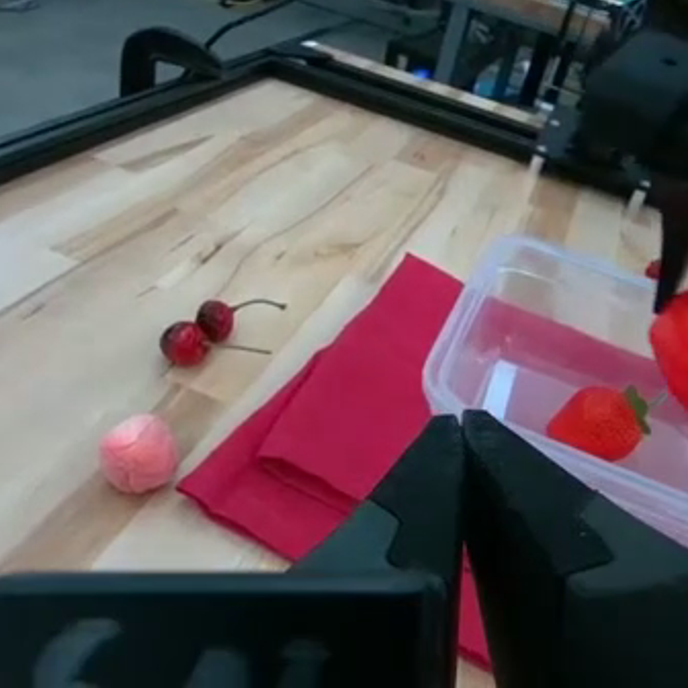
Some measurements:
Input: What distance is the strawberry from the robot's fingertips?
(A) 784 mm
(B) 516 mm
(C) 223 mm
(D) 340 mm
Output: C
